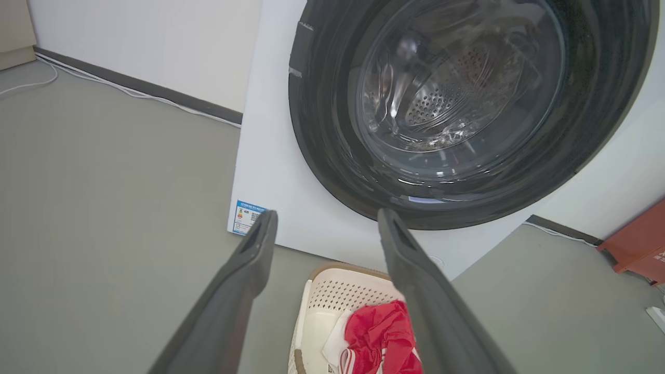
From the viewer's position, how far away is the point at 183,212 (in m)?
0.652

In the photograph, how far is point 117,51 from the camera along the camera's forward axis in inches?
36.22

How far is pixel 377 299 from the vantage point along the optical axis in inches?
22.06

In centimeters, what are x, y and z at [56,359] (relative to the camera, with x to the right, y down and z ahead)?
(-43.9, 29.0, 37.1)

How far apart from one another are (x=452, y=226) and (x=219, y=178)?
2.140 feet

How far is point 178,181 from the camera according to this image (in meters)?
0.721

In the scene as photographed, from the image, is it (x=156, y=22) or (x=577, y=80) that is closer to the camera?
(x=577, y=80)

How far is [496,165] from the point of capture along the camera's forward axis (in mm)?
451

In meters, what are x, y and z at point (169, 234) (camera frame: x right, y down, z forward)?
(-0.382, 0.130, 0.596)

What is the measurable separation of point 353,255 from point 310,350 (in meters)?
0.233

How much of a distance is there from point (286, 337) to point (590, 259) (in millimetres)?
1492

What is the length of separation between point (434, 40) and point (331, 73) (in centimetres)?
17.1

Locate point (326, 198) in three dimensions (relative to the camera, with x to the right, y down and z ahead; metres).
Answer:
(-0.009, 0.040, 0.535)

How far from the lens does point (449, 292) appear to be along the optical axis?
0.066 meters

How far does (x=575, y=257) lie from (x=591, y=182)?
37.3 cm

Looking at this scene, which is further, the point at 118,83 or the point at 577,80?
the point at 118,83

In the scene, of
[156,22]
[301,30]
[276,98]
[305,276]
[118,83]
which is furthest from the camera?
[118,83]

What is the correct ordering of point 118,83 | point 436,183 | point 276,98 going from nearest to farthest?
point 276,98 < point 436,183 < point 118,83

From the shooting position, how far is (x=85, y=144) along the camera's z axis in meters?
0.704

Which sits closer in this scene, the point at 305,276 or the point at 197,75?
the point at 305,276

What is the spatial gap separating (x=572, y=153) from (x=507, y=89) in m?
0.150

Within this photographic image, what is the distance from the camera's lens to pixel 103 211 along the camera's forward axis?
1.909ft

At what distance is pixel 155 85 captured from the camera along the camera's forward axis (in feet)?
3.294
